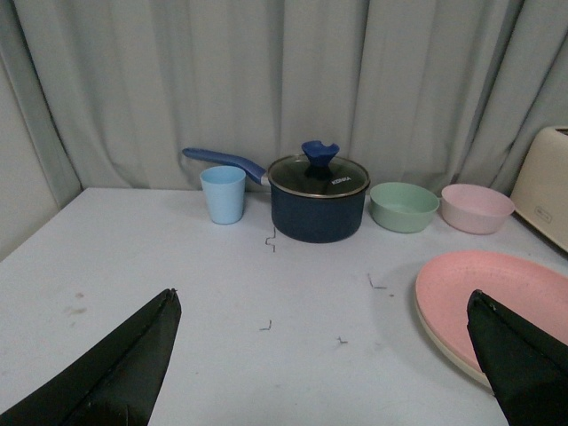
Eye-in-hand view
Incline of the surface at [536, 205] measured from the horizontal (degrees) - 88°
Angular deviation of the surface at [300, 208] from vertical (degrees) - 7°
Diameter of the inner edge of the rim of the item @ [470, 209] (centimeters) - 11 cm
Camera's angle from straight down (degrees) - 59°
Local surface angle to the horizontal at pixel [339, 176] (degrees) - 1°
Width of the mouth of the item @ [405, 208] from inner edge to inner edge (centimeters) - 11 cm
